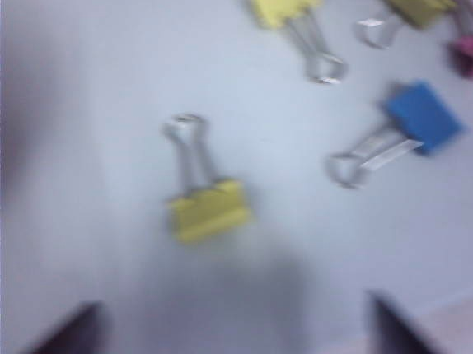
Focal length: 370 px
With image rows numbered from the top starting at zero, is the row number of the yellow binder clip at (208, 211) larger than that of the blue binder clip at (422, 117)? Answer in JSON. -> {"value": "yes"}
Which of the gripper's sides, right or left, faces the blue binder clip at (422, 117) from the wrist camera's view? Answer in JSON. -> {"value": "right"}
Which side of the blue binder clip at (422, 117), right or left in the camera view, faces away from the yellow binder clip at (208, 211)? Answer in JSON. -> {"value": "right"}
